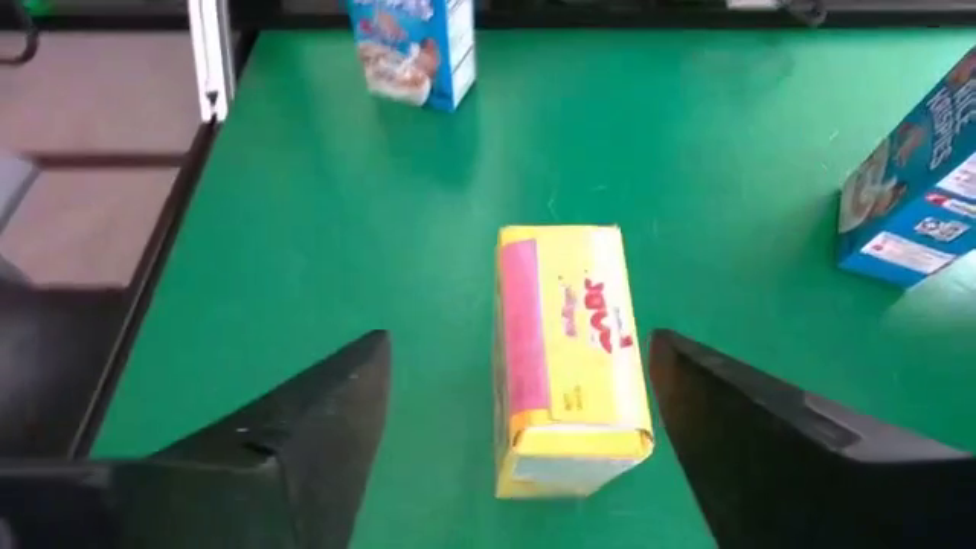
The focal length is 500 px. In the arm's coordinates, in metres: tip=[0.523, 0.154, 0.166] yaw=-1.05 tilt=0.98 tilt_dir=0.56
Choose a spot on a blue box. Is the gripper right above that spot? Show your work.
Blue box: pixel (412, 32)
Going straight down, the gripper lands at: (531, 404)
Error right in the picture ≈ -0.062 m
Error up in the picture ≈ 0.263 m
Picture right, in the arm's axes = (cos(yaw), sin(yaw)) = (cos(-1.05), sin(-1.05)) = (0.498, -0.867)
Picture up, in the arm's axes = (-sin(yaw), cos(yaw)) = (0.867, 0.498)
Move = error right × picture right + error up × picture up = -0.062 × (0.498, -0.867) + 0.263 × (0.867, 0.498) = (0.197, 0.185) m
Goal = tip + move = (0.523, 0.154) + (0.197, 0.185) = (0.720, 0.339) m
Distance to move = √(0.197² + 0.185²) = 0.270 m
Lined up (within 0.02 m)? 0.270 ≥ 0.02, so no
